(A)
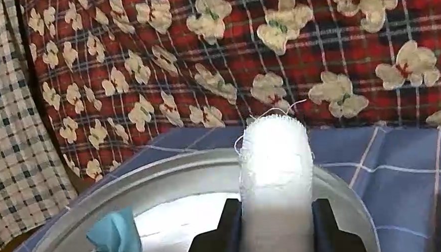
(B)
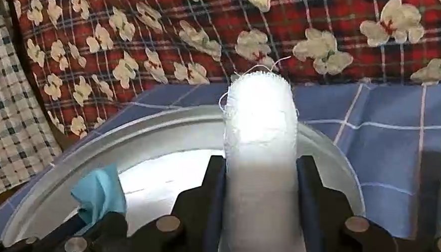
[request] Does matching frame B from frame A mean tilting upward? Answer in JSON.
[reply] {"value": "no"}
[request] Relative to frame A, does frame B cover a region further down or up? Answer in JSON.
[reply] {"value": "down"}
